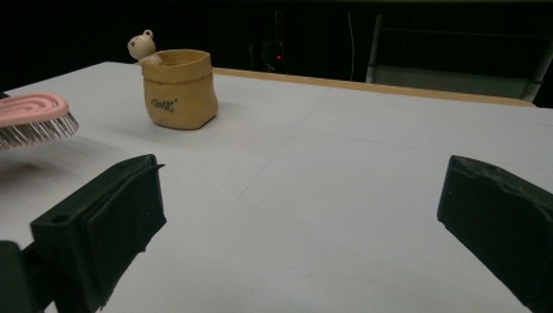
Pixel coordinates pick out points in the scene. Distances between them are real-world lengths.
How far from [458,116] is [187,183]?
0.32 metres

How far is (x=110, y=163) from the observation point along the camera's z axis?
0.911ft

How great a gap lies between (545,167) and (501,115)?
113mm

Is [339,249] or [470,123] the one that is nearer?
[339,249]

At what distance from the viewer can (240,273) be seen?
172mm

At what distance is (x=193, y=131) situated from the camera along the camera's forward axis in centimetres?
33.1

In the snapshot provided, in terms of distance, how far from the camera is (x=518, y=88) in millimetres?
1382

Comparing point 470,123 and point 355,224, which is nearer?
point 355,224

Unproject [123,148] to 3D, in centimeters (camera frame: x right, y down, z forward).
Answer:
(-16.4, -0.9, 30.3)

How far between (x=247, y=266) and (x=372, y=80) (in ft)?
5.48

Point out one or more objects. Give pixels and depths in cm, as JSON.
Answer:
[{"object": "brush", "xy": [33, 118], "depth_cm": 22.5}]

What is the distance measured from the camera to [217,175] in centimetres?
25.6

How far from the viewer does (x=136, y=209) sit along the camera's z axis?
7.5cm

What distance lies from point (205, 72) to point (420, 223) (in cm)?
25.6

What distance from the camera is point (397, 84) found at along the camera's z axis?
1.64 meters

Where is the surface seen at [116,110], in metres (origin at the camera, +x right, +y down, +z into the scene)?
(-0.220, -0.064, 0.389)

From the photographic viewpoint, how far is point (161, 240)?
0.636 ft

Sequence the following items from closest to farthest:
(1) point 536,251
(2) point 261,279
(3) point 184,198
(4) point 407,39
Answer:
(1) point 536,251, (2) point 261,279, (3) point 184,198, (4) point 407,39
